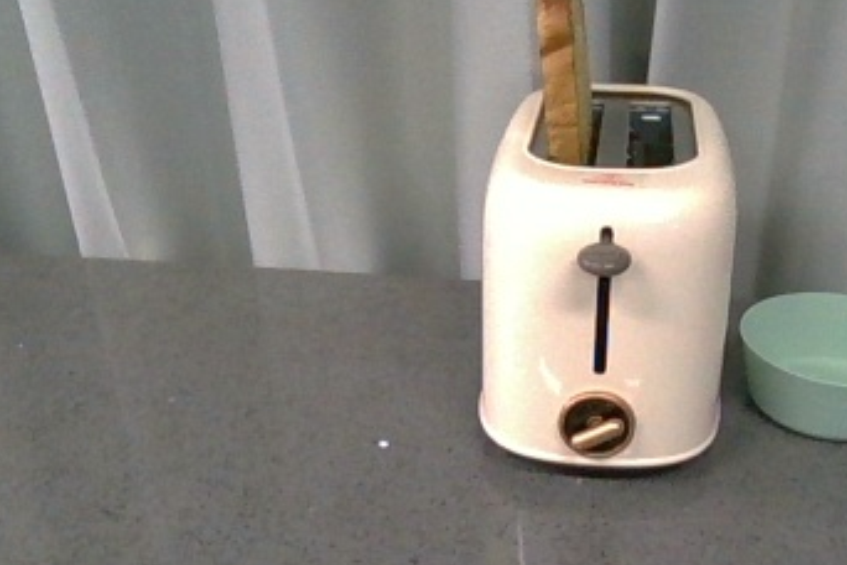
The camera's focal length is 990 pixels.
For the cream toaster, the width is 12.1 centimetres.
The depth of the cream toaster is 45.0 centimetres.
